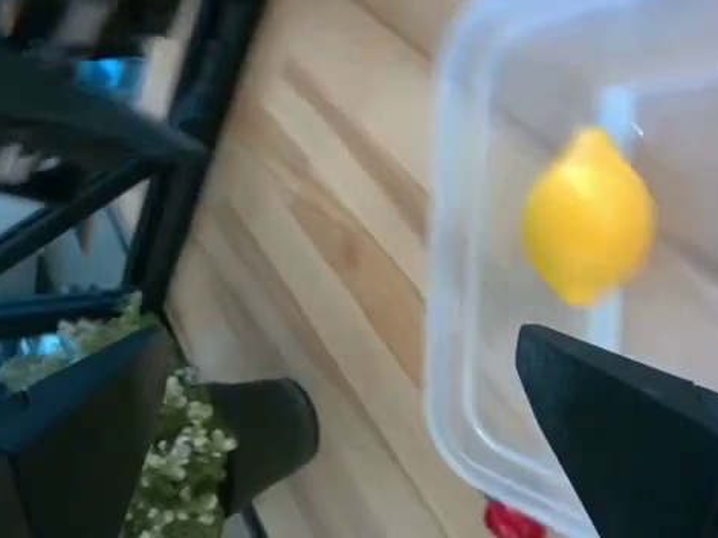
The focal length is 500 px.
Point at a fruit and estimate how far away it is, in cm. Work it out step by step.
Location: (590, 217)
Opposite edges: (537, 271), (636, 172)
Apparent size = √((636 - 537)² + (271 - 172)²) = 140 px
Real size ≈ 4.9 cm
Distance = focal length × real size / apparent size = 500 × 4.9 / 140 = 17.5 cm
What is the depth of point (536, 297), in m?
0.222
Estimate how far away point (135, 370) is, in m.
0.087
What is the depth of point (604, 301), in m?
0.200
